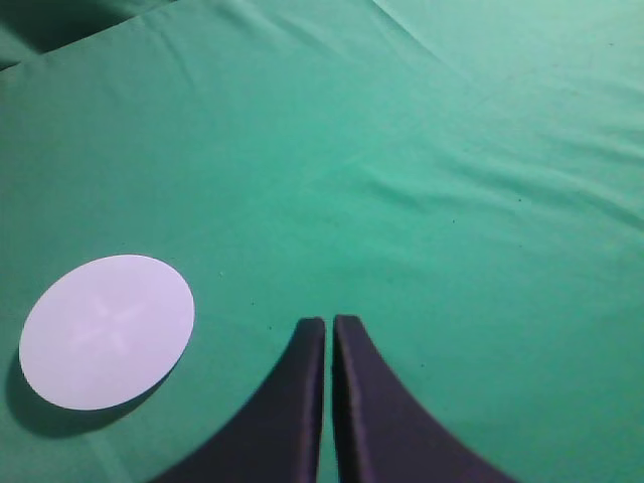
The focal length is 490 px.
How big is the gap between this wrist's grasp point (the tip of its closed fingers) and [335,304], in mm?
233

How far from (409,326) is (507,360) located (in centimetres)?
6.4

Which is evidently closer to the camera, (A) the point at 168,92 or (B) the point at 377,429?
(B) the point at 377,429

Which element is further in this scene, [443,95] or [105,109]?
[105,109]

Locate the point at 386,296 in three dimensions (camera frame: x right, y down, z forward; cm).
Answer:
(4.6, 5.0, 35.0)

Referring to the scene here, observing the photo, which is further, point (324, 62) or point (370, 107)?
point (324, 62)

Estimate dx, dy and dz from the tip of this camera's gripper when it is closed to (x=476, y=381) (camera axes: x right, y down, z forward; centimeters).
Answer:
(9.3, 6.5, 18.7)

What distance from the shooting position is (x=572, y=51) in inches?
18.39

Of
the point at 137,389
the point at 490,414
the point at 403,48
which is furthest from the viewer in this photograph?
the point at 403,48

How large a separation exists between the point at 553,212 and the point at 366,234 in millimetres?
139

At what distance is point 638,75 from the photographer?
437 mm

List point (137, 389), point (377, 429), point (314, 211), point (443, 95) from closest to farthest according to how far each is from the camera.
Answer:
point (377, 429), point (137, 389), point (314, 211), point (443, 95)

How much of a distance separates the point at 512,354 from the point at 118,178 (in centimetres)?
36.2

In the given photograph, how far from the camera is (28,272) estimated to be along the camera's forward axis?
40.9cm

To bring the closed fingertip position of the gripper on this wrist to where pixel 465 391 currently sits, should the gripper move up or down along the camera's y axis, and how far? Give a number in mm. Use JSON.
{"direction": "down", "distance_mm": 70}

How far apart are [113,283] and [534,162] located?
343mm

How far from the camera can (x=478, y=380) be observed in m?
0.307

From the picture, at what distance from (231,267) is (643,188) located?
0.313m

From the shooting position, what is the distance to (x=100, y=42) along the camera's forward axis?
599 millimetres

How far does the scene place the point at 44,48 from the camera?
24.23 inches

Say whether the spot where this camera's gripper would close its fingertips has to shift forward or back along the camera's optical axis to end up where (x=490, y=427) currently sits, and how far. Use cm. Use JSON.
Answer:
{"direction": "forward", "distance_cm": 17.1}

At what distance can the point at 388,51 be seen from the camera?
509 millimetres

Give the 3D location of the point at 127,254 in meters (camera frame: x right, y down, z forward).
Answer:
(-0.159, 0.024, 0.405)

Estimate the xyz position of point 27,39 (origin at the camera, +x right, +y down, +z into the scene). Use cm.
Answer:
(-35.7, -22.5, 60.5)

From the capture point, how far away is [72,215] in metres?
0.440

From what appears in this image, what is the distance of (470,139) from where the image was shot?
42.3cm
